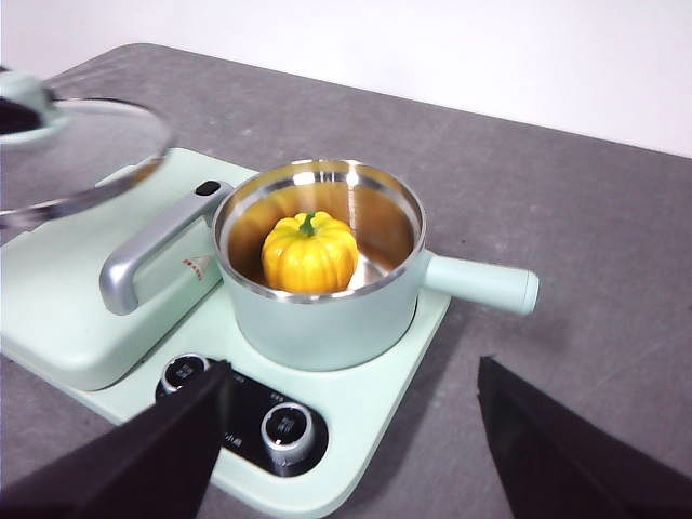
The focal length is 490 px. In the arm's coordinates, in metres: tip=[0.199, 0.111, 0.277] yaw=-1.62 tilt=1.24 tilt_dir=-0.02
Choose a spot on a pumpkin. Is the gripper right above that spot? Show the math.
Pumpkin: at (308, 253)
Going straight down, the gripper lands: below the picture
Offset right in the picture ≈ -0.047 m
Offset up in the picture ≈ 0.220 m
Picture right, in the arm's axes = (cos(yaw), sin(yaw)) = (cos(-1.62), sin(-1.62)) = (-0.049, -0.999)
Picture up, in the arm's axes = (-sin(yaw), cos(yaw)) = (0.999, -0.049)
Move = offset right × picture right + offset up × picture up = -0.047 × (-0.049, -0.999) + 0.220 × (0.999, -0.049) = (0.222, 0.036) m
New position = tip + move = (0.199, 0.111) + (0.222, 0.036) = (0.421, 0.147) m
Length of the move = √(0.222² + 0.036²) = 0.225 m
Lined up (within 0.02 m)? 0.225 ≥ 0.02, so no
